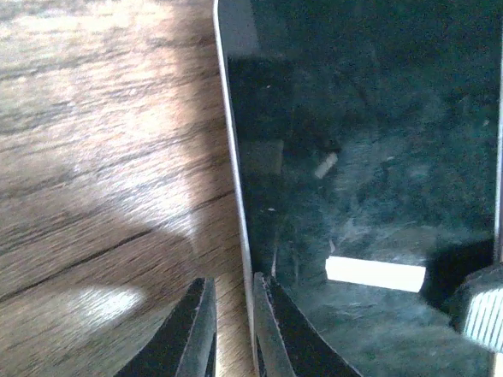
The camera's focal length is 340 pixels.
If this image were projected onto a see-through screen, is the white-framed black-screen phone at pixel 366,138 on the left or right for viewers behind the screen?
Left.
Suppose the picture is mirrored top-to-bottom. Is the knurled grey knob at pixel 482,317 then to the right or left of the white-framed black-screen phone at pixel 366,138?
Right.
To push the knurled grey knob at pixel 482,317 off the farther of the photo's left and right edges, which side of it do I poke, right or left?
Right.
